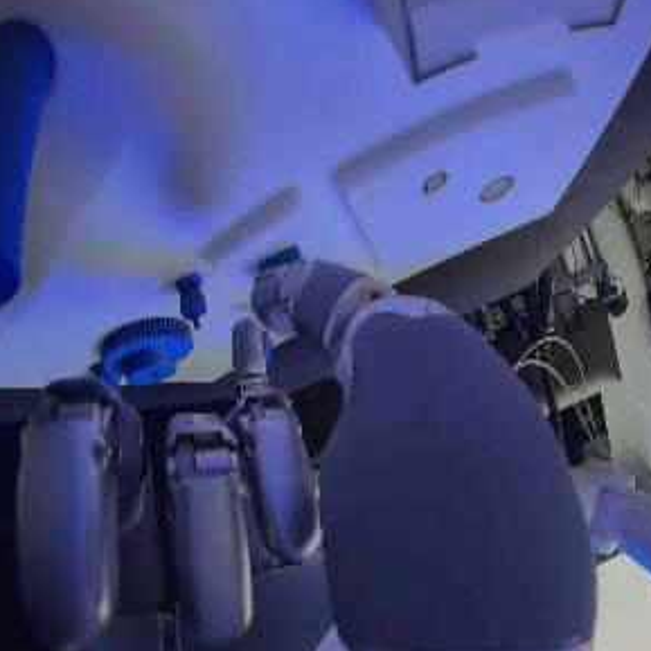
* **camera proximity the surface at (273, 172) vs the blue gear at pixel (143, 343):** surface at (273, 172)
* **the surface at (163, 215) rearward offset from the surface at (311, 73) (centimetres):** 2.4
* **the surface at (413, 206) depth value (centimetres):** 15.3
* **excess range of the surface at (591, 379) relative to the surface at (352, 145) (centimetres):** 90.4
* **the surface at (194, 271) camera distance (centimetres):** 14.7
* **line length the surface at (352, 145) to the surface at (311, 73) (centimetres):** 3.5
